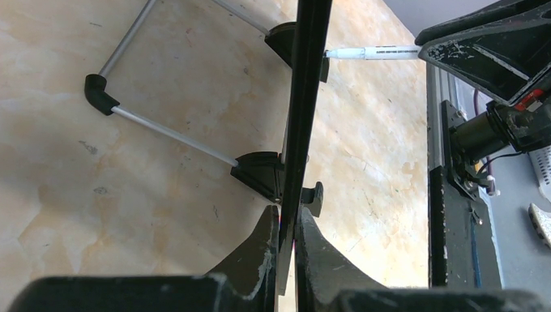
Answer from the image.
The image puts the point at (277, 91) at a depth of 0.326 metres.
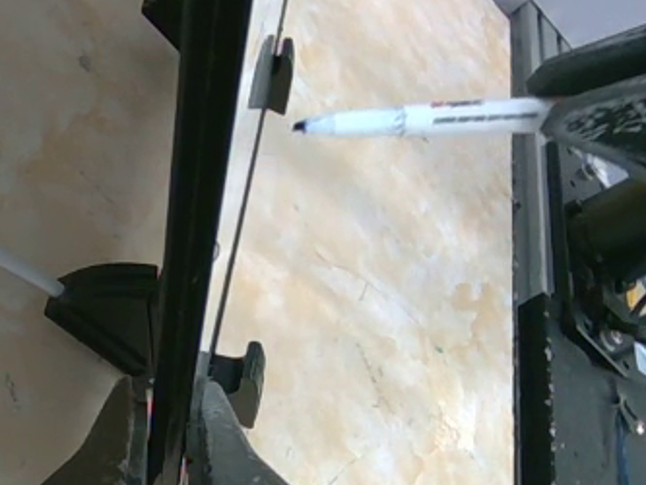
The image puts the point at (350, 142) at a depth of 0.435 metres.
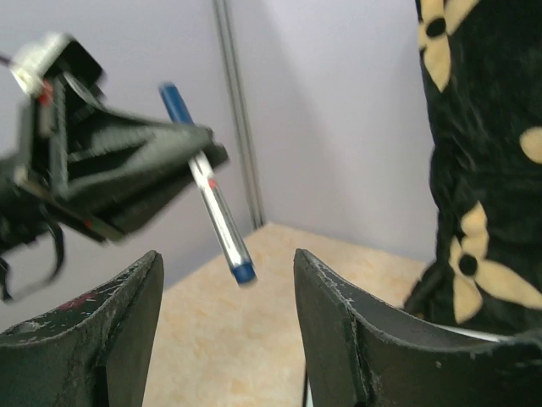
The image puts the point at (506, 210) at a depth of 0.448 metres.
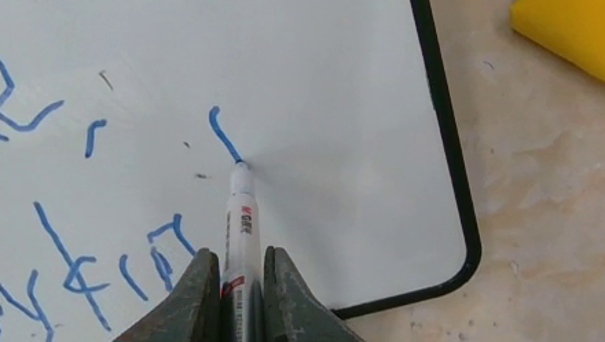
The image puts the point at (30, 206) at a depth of 0.229 metres.
